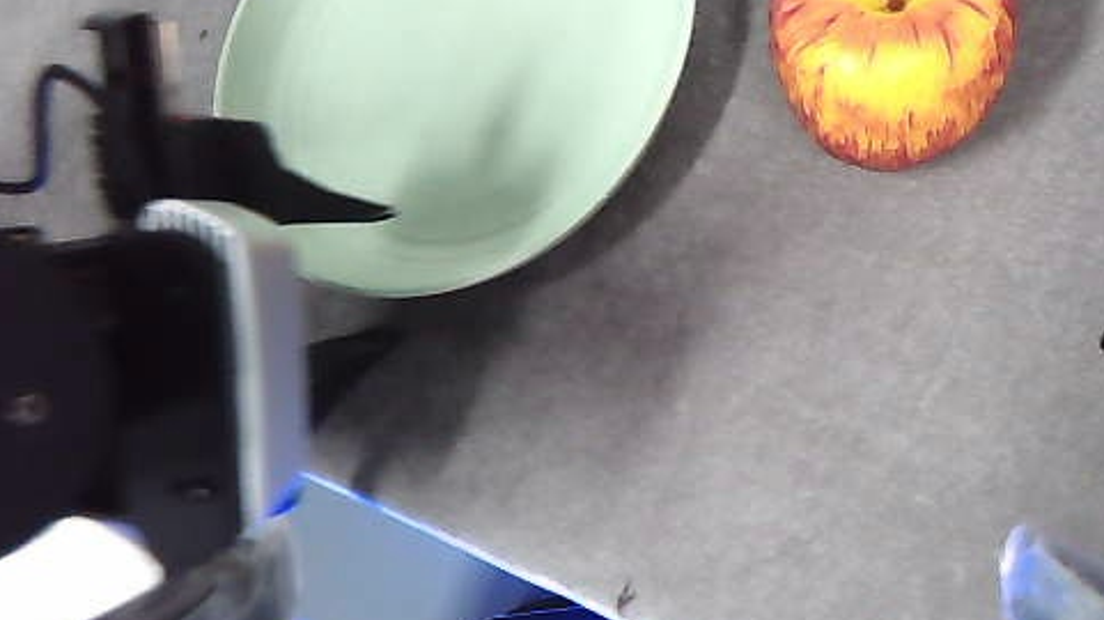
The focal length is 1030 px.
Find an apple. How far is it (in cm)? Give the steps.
Location: (893, 28)
Edges: (770, 28), (1015, 28)
Span in pixels = 1015 − 770 = 245 px
Physical span ≈ 6.7 cm
Distance from the camera = focal length × physical span ÷ span in pixels = 1030 × 6.7 ÷ 245 = 28.2 cm
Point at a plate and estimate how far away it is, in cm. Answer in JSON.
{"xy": [483, 17], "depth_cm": 41.4}
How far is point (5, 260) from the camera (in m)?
0.20
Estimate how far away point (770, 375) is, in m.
0.33
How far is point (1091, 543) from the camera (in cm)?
28.6
